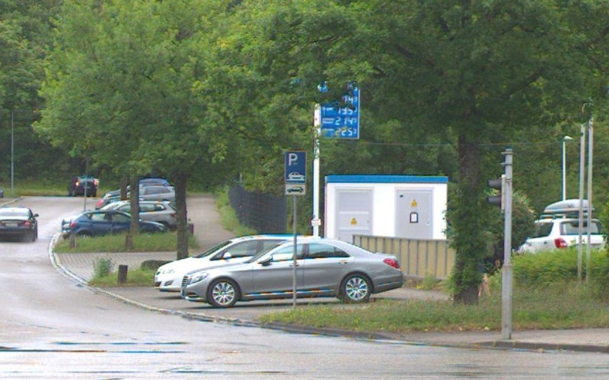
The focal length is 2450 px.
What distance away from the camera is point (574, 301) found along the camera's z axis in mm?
44806

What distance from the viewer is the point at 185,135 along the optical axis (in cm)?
6768

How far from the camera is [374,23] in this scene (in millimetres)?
42303

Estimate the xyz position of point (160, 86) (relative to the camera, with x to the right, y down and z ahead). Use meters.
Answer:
(-3.96, -2.82, 67.35)

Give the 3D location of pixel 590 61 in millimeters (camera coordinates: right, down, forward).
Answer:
(5054, -2255, 43256)

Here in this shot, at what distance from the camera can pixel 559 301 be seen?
4424cm

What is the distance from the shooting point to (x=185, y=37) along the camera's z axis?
69392 mm

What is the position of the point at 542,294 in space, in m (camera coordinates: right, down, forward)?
(4.54, 1.98, 46.69)

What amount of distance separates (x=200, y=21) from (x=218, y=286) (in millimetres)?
15720

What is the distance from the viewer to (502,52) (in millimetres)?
41689

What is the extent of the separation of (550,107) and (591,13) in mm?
4671

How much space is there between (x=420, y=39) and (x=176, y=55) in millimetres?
23749

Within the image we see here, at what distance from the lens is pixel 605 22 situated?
4469 centimetres

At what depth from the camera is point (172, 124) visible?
67960mm

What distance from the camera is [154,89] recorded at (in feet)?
223
